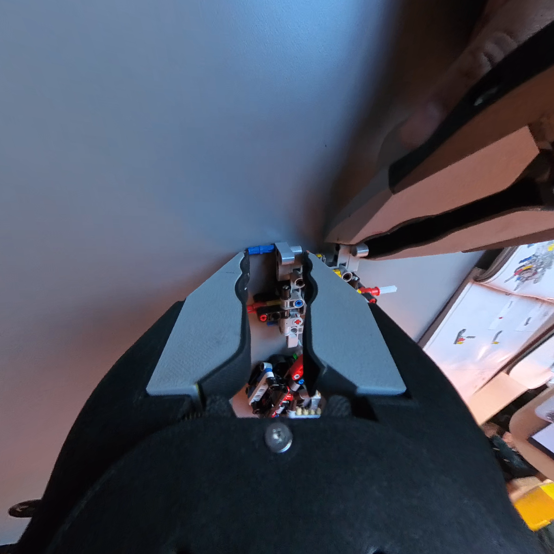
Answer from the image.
The blue pin at (260, 248) and pixel (204, 159): which of them is farther from the lens?
the blue pin at (260, 248)
How far does the camera sit from the grey block at (289, 254)? No need to be exact. Don't use digits.
fourteen centimetres
Estimate, in the real 3D scene, the distance from the blue pin at (260, 248) to the grey block at (289, 254). No need to be exact. Don't use digits.
two centimetres
Which is nearest the camera out of pixel (74, 200) and pixel (189, 406)?
pixel (189, 406)
How far off is pixel (534, 449) from whoever took this picture? No need to be exact. Don't use digits.
thirty-two centimetres
distance from camera to pixel (35, 454)? No need to be exact. Don't use digits.
nineteen centimetres
Tell me the distance from the camera to pixel (218, 348). No need to be exact. Don't use digits.
seven centimetres
